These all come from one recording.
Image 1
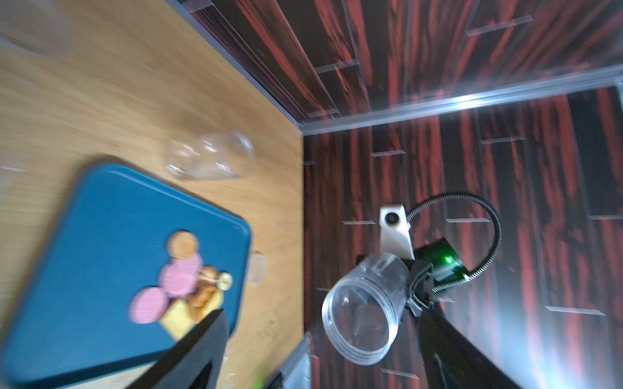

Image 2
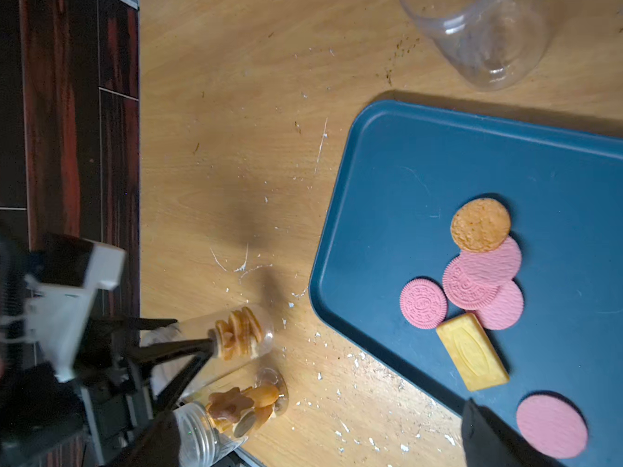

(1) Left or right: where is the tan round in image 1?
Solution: left
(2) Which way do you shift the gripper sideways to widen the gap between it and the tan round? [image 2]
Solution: left
